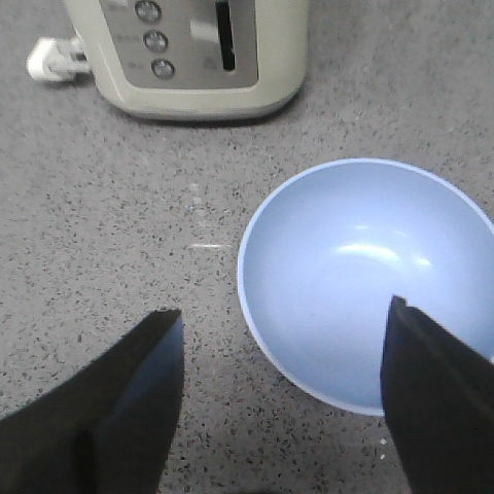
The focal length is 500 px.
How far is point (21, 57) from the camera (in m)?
0.404
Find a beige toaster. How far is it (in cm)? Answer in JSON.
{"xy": [192, 53], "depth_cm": 30.0}
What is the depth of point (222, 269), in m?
0.309
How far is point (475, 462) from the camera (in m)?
0.076
